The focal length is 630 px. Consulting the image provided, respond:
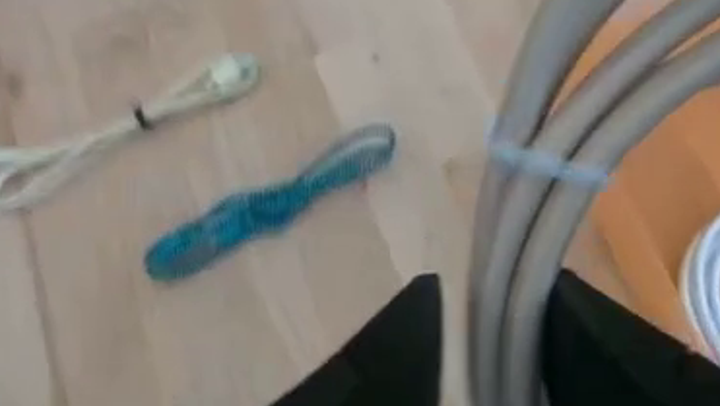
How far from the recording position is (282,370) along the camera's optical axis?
0.342 metres

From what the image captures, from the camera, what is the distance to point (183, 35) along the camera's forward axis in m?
0.417

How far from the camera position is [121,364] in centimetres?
35.6

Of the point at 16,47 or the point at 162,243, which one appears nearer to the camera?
the point at 162,243

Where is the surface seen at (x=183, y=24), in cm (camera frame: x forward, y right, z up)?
(42.0, -11.4, 11.7)

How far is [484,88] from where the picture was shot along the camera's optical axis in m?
0.377

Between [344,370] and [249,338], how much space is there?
291 mm

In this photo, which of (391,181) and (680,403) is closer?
(680,403)

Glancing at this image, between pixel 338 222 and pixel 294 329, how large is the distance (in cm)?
6.4

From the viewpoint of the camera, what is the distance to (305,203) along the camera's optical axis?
0.363 meters

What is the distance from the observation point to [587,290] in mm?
93

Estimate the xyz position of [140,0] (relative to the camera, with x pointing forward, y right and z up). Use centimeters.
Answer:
(43.0, -14.5, 13.5)

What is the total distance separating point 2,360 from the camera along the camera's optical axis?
1.201ft

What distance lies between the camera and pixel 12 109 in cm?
41.6

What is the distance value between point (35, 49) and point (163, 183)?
137 mm

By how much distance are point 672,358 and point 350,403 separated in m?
0.037

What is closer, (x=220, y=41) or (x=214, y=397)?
(x=214, y=397)

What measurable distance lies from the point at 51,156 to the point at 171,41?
0.333 feet

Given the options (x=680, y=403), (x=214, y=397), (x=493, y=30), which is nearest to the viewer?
(x=680, y=403)

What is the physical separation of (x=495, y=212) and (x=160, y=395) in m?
0.301

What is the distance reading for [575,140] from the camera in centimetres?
8.8

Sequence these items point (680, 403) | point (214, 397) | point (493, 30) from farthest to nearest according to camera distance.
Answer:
point (493, 30), point (214, 397), point (680, 403)

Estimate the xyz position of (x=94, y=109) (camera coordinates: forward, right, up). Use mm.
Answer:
(408, -164, 58)
